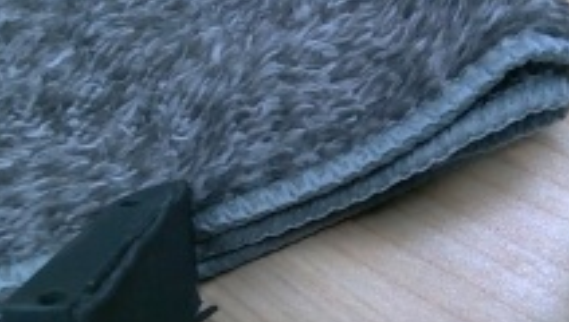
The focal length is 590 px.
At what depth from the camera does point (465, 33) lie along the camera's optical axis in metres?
0.097

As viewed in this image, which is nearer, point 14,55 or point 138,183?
point 138,183

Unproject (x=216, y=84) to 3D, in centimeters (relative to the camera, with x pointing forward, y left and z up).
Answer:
(10.8, 1.2, 1.4)

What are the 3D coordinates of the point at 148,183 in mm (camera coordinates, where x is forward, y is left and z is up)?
(102, 22, -4)

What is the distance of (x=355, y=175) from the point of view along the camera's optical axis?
0.310ft

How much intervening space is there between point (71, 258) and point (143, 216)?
0.48 inches

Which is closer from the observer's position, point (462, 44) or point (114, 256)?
point (114, 256)

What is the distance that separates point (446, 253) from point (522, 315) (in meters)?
0.018

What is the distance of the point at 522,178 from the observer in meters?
0.112

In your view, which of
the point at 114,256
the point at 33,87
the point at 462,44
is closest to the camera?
the point at 114,256

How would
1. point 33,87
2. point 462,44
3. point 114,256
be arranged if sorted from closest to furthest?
point 114,256 < point 462,44 < point 33,87

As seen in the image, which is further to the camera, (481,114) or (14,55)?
(14,55)

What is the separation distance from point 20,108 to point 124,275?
5.7 centimetres

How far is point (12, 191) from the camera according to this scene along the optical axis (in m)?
0.105

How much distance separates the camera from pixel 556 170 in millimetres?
111

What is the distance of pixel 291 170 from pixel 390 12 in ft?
0.127

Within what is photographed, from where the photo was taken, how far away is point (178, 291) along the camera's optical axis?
0.279ft

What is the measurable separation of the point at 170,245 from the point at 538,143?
7.7 cm

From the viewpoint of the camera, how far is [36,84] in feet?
0.386

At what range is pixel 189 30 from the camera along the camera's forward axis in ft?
0.396

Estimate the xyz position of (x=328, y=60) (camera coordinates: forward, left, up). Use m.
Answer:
(0.108, -0.009, 0.019)

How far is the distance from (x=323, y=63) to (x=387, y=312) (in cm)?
4.7

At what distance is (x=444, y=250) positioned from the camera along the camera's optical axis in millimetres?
109
